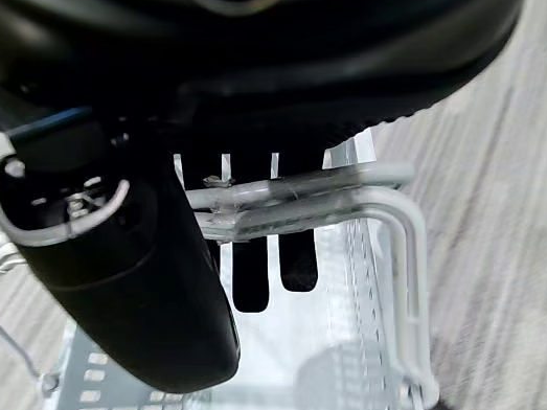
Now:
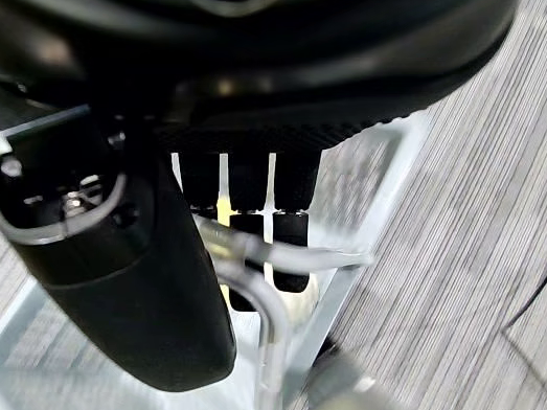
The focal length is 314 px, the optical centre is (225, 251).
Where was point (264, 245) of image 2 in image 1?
moved
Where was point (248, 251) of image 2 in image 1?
moved
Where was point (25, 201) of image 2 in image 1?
on the gripper
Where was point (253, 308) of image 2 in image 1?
moved
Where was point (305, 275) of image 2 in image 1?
moved
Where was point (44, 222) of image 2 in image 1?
on the gripper
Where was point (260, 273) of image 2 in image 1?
moved
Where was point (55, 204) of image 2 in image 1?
on the gripper
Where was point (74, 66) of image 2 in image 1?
on the gripper
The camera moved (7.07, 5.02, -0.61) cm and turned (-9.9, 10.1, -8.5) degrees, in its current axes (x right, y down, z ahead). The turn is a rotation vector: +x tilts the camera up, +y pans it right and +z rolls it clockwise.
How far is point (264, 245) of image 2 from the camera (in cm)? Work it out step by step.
Match in image 1: it moved, so can't triangulate
Depth ≈ 11.2 cm
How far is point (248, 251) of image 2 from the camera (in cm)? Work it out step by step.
Match in image 1: it moved, so can't triangulate
Depth ≈ 10.9 cm
